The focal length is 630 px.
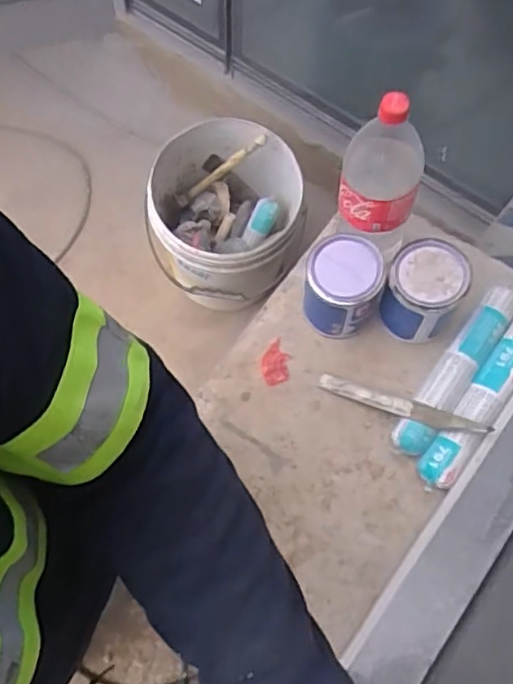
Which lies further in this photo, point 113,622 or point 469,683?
point 113,622

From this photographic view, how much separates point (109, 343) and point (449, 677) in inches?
24.73

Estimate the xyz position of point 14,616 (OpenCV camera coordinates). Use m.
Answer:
(-0.120, 0.136, 0.302)

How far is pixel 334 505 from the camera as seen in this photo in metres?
0.838

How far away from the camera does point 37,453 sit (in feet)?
0.907

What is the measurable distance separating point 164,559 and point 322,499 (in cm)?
54.6

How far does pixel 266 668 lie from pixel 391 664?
0.489m

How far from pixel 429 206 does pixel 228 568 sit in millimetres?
1166

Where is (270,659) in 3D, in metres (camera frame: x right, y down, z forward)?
(0.007, 0.167, 0.325)

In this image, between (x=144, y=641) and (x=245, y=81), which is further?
(x=245, y=81)

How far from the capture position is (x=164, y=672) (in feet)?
2.537

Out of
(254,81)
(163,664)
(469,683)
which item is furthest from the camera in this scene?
(254,81)

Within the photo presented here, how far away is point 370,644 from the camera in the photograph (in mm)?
753

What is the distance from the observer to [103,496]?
12.52 inches

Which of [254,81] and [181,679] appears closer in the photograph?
[181,679]

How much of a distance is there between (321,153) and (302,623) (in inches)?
50.86

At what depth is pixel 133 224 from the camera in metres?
1.631

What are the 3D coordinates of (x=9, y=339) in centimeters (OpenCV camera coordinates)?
(-10.1, -0.1, 25.5)

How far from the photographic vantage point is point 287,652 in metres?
0.332

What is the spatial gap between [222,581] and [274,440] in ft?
1.792

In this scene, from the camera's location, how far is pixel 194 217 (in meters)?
1.407

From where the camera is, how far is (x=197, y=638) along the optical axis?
32.6 cm

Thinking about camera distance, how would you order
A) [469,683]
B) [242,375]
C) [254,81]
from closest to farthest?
[469,683]
[242,375]
[254,81]
